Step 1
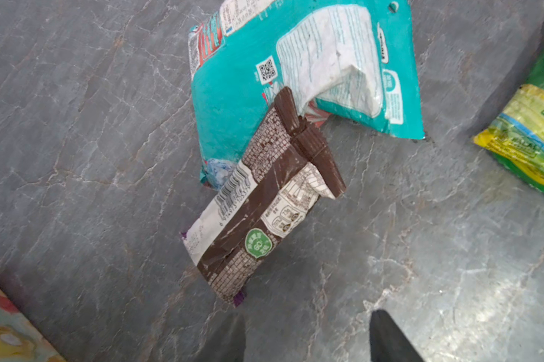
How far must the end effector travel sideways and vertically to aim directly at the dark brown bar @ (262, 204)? Shift 2 cm left and 2 cm up.
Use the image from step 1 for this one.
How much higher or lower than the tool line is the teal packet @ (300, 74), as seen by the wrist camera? Nudge it 8 cm up.
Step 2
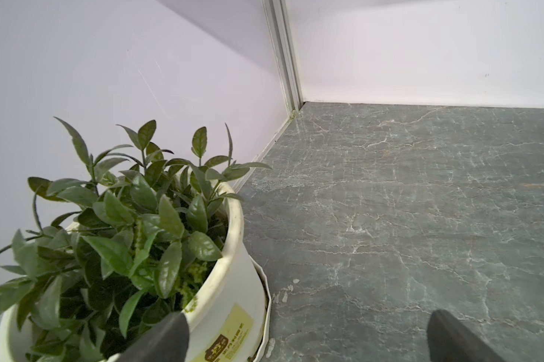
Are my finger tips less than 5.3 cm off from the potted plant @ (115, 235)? No.
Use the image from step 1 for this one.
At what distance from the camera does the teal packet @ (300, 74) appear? It's roughly 13 cm from the lens.
